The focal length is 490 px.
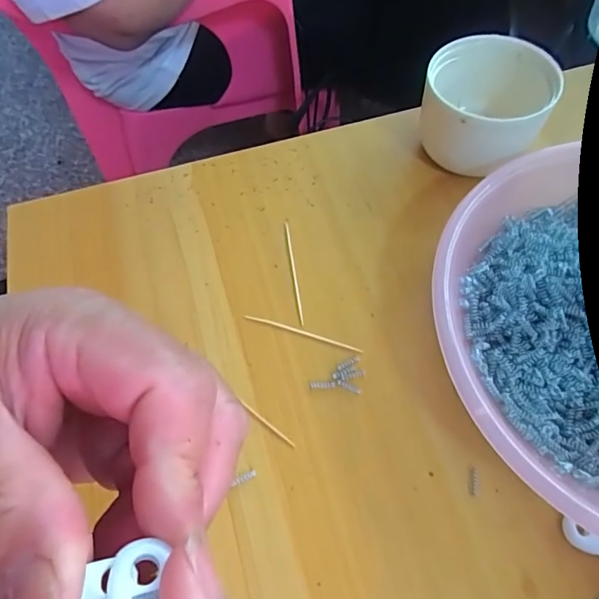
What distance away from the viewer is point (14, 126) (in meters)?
1.134

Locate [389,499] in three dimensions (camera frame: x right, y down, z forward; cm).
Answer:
(3.8, 8.3, 20.3)

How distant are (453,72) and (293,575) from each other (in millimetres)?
273

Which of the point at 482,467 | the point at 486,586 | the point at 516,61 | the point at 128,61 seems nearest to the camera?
the point at 486,586

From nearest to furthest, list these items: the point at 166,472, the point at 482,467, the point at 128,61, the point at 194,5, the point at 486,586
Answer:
the point at 166,472
the point at 486,586
the point at 482,467
the point at 194,5
the point at 128,61

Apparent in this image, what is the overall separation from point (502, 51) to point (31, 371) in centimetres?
28.4

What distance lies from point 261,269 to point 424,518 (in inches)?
5.55

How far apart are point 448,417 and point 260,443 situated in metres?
0.084

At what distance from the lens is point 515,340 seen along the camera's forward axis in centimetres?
21.2

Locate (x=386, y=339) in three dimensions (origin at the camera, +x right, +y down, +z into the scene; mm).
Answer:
(42, 19, 236)

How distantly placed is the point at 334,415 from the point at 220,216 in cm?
13.2

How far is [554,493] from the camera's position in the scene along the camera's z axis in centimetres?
17.3

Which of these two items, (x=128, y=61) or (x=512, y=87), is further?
(x=128, y=61)

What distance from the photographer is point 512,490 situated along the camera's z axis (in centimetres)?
20.4

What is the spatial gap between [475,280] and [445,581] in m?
0.124

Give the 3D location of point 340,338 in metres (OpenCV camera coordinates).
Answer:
(0.020, 0.019, 0.239)

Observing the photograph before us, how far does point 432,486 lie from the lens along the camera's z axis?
0.205 m

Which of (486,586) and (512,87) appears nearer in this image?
(486,586)

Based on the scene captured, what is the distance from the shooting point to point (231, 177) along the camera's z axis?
293mm

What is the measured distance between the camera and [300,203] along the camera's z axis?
0.280 metres

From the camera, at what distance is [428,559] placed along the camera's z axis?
0.629 feet

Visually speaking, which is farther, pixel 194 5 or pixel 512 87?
pixel 194 5

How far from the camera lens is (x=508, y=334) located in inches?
8.37
